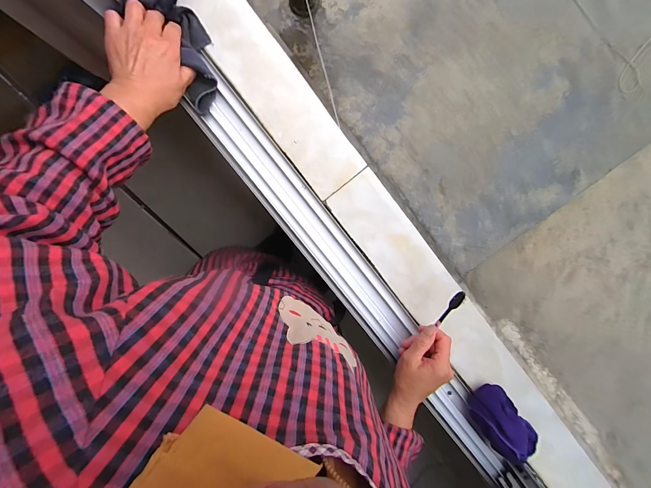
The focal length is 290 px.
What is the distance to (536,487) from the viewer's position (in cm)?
47.1

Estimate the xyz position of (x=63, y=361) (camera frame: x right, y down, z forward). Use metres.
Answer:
(-0.141, 0.063, 0.155)

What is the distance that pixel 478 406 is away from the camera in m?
0.490

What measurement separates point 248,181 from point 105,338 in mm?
330

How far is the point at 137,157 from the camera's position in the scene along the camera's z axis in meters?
0.351

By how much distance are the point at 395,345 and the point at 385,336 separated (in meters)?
0.023

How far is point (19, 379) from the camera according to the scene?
0.140 m

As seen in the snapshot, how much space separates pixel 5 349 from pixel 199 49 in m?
0.456

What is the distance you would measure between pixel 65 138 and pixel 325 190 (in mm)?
315

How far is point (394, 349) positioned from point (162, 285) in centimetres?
38.1

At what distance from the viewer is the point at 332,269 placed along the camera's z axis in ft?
1.562

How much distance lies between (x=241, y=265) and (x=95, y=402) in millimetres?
420

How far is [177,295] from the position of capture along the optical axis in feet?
0.757

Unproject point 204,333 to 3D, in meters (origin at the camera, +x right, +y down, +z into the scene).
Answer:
(-0.097, 0.071, 0.230)

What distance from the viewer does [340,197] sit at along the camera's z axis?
467mm

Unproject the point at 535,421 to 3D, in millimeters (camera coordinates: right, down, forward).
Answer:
(384, 325, 527)

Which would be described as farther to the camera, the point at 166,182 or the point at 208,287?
the point at 166,182

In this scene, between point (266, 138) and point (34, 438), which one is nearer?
point (34, 438)

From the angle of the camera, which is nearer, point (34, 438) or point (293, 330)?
point (34, 438)

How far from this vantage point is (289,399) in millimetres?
223

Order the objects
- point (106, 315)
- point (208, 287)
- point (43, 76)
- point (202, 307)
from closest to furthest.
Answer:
point (106, 315), point (202, 307), point (208, 287), point (43, 76)

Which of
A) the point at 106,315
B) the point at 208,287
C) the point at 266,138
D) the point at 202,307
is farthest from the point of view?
the point at 266,138

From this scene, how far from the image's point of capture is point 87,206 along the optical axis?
11.71 inches
